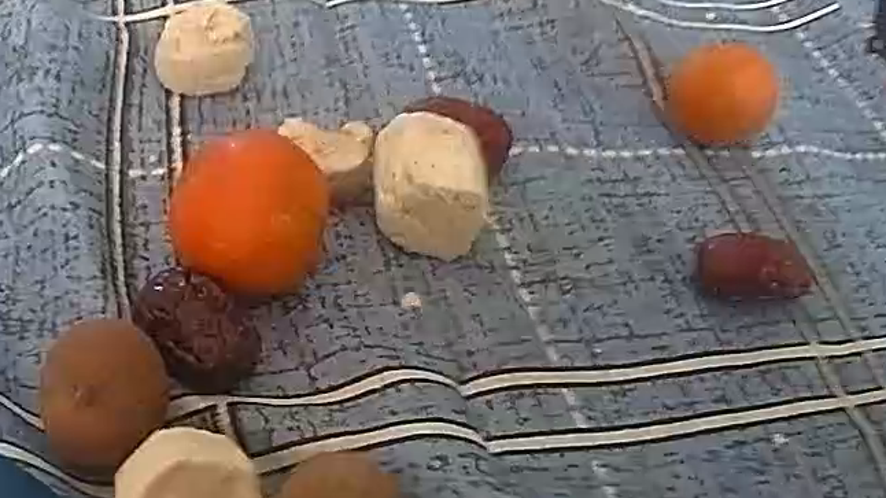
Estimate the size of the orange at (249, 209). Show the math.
Physical size ~ 3.1 cm
Endpoints: (179, 174), (319, 244)
Apparent size = sqrt((319 - 179)**2 + (244 - 174)**2) = 157 px
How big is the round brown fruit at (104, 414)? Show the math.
Physical size ~ 2.6 cm
Endpoints: (104, 318), (104, 473)
Apparent size = 473 - 318 = 155 px
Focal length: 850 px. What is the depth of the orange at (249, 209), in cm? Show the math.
Distance from the camera = focal length * physical size / apparent size = 850 * 3.1 / 157 = 16.8 cm
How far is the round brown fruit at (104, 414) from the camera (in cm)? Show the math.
Distance from the camera = focal length * physical size / apparent size = 850 * 2.6 / 155 = 14.3 cm
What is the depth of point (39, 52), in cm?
20.3
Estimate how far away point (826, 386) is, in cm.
18.0
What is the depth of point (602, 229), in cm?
19.8
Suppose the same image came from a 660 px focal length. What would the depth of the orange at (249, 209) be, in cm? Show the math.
Distance from the camera = focal length * physical size / apparent size = 660 * 3.1 / 157 = 13.0 cm
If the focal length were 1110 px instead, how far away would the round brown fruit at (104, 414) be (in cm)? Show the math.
Distance from the camera = focal length * physical size / apparent size = 1110 * 2.6 / 155 = 18.6 cm
